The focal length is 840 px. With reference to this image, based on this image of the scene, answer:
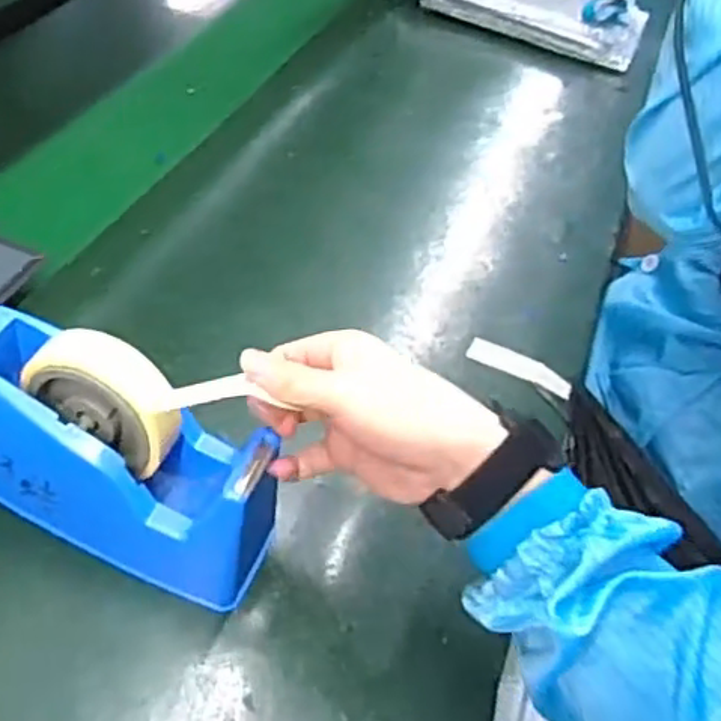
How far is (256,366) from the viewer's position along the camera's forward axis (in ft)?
1.398

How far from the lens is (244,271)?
0.711m

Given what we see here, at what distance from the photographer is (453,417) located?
16.35 inches

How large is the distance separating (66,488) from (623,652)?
0.936 ft

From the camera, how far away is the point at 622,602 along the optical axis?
1.285 ft

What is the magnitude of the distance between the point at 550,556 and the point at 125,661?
0.776 ft

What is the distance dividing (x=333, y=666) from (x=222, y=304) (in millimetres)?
301

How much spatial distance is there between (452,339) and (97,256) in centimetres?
29.0

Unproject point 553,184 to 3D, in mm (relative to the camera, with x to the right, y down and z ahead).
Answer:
(186, -175, 848)

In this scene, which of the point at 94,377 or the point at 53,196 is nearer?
the point at 94,377

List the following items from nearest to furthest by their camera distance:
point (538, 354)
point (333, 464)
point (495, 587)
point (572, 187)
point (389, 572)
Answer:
point (495, 587), point (333, 464), point (389, 572), point (538, 354), point (572, 187)

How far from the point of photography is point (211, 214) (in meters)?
0.728

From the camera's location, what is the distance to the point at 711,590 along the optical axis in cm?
39.9

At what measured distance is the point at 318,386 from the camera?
0.421 meters

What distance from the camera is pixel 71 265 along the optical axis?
0.633 meters

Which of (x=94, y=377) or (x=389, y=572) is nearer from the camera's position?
(x=94, y=377)

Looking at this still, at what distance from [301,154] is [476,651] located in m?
0.498

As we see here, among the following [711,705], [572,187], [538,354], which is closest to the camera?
[711,705]

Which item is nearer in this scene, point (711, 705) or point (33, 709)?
point (711, 705)

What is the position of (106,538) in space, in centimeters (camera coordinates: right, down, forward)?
(-14.5, 10.0, 47.6)

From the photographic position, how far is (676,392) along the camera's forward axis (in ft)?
2.630

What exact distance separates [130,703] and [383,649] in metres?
0.141

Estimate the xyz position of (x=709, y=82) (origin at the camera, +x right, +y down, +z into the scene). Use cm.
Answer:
(21.2, -17.3, 53.9)
